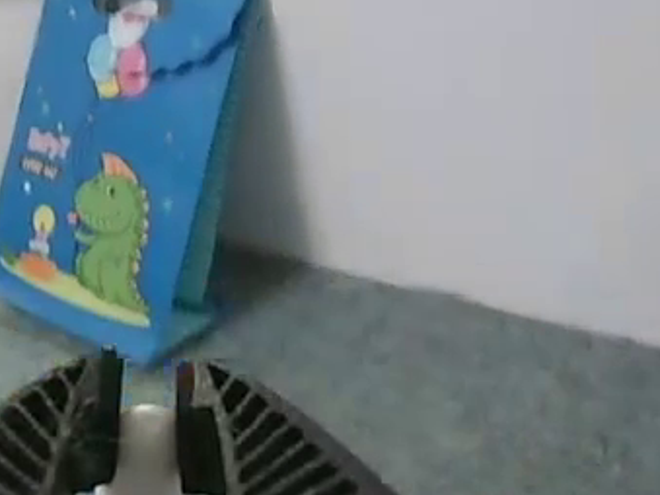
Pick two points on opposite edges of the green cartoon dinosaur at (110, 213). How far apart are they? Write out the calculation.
Physical span ≈ 9.8 cm
Endpoints: (110, 154), (110, 303)
Span in the image = 303 - 154 = 149 px
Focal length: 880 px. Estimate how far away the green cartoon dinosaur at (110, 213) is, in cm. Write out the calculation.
Depth = focal length · physical span / span in the image = 880 · 9.8 / 149 = 57.9 cm
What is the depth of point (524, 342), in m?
0.51
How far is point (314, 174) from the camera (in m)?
0.58
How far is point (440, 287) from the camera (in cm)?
56.2
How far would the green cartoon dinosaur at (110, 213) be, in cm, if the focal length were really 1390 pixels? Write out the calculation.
Depth = focal length · physical span / span in the image = 1390 · 9.8 / 149 = 91.4 cm
